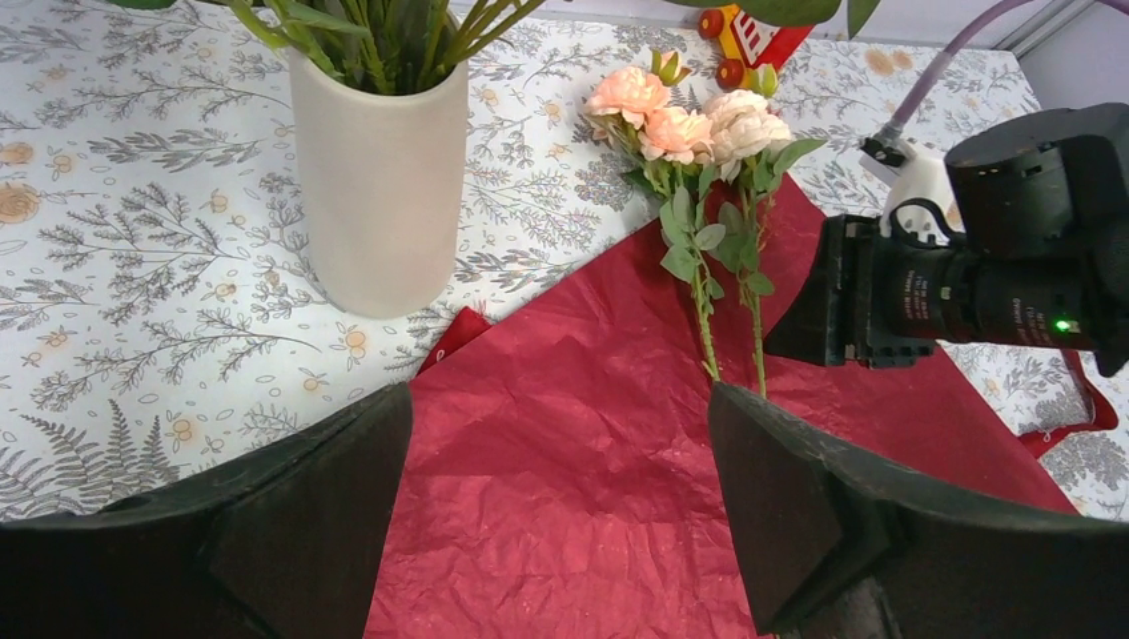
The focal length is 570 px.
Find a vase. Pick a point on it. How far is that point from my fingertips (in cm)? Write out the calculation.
Where the fingertips would meet: at (558, 398), depth ≈ 14.9 cm
Vase: at (382, 143), depth ≈ 24.3 cm
Ahead = object depth − fingertip depth = 24.3 − 14.9 = 9.4 cm
Right of the fingertips ≈ -7.6 cm
Down from the fingertips ≈ -9.7 cm
Straight-line distance = √(ahead² + right² + down²) = √(9.4² + (-7.6)² + (-9.7)²) = 15.5 cm
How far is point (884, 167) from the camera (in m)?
0.374
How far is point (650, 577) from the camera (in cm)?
39.9
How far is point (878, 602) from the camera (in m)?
0.069
